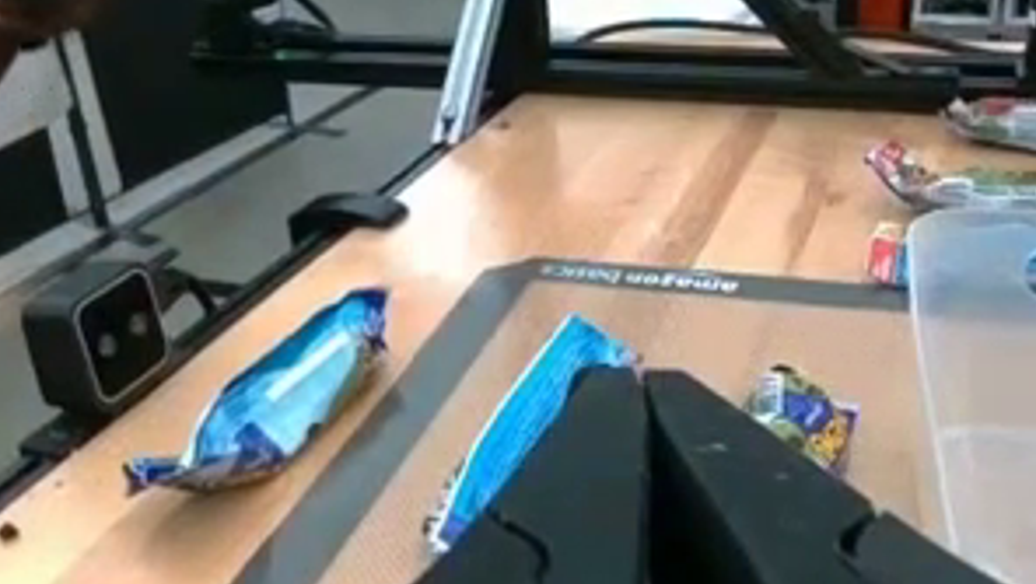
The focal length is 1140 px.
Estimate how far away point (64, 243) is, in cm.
285.2
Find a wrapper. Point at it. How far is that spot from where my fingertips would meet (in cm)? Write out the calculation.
Where the fingertips would meet: at (640, 420), depth ≈ 10.9 cm
Wrapper: at (281, 403), depth ≈ 40.4 cm
Forward = object depth - fingertip depth = 40.4 - 10.9 = 29.5 cm
Right of the fingertips ≈ -9.8 cm
Down from the fingertips ≈ 4.4 cm
Total distance = √(forward² + right² + down²) = √(29.5² + (-9.8)² + 4.4²) = 31.4 cm
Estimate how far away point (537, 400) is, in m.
0.39
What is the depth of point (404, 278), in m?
0.55
